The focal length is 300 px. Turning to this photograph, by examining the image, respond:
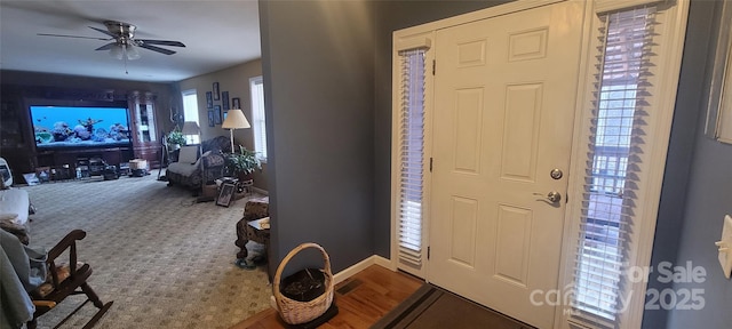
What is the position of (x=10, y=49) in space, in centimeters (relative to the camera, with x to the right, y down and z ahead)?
(-503, -163, 423)

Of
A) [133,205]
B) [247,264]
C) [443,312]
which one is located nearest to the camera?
[443,312]

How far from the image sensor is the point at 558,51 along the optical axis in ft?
5.20

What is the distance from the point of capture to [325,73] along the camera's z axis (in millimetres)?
2090

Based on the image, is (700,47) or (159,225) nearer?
(700,47)

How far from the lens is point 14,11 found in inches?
109

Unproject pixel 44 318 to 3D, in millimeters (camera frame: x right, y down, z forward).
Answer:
(-2120, 1013, 1969)

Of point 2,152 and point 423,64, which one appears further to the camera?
point 2,152

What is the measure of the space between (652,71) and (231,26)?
3.59 meters

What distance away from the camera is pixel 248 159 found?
187 inches

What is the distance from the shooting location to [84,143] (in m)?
6.88

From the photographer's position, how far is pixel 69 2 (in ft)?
8.50

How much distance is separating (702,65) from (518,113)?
0.73 m

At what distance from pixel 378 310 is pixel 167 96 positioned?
8.61 metres

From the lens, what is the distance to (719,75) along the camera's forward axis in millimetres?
975

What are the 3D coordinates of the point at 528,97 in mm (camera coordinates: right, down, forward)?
(930, -382, 1705)

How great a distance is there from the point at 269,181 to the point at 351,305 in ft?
3.42

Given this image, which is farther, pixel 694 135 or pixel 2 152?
pixel 2 152

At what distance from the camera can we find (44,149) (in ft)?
21.0

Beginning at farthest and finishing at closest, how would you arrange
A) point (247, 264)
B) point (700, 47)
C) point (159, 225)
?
point (159, 225) > point (247, 264) > point (700, 47)

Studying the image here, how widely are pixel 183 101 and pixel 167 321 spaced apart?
731 centimetres

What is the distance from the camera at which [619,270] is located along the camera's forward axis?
1.54m

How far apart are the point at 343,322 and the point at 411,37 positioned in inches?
79.1
